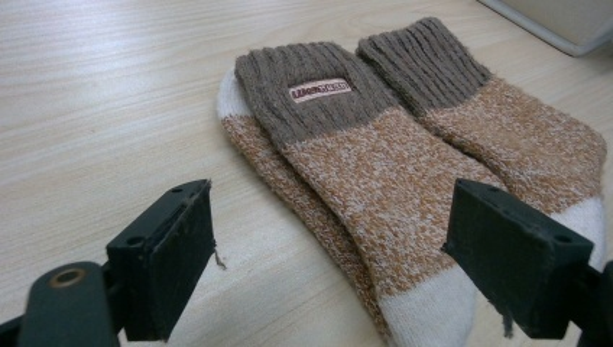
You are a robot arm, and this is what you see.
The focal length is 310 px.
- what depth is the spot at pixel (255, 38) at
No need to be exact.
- Around 24 cm
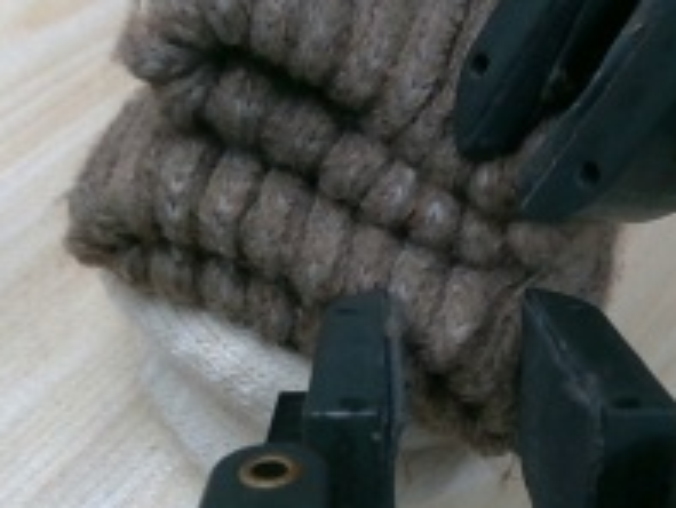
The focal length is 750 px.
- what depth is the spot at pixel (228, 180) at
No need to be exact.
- Around 10 cm
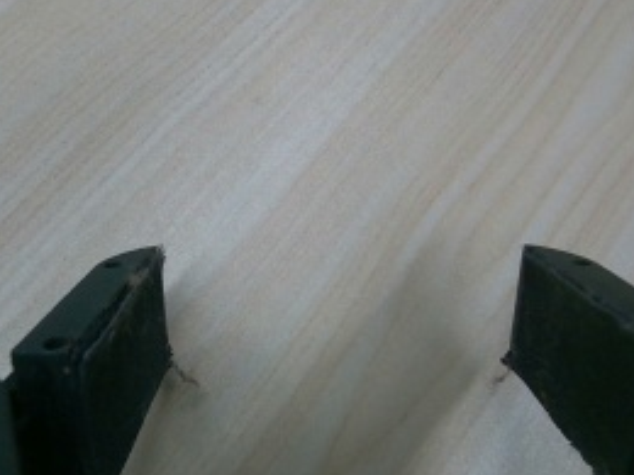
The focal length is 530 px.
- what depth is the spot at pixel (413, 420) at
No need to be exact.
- Around 11 cm
